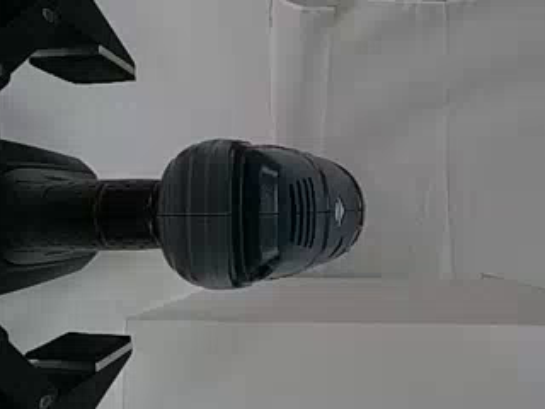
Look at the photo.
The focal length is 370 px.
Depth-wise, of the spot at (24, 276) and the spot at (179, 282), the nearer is the spot at (24, 276).
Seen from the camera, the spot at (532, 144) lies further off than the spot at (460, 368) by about fifty-three centimetres.
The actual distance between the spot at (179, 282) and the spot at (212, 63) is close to twenty-nine centimetres.
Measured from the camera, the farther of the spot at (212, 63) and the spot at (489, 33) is the spot at (489, 33).
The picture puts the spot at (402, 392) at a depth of twenty-five centimetres.
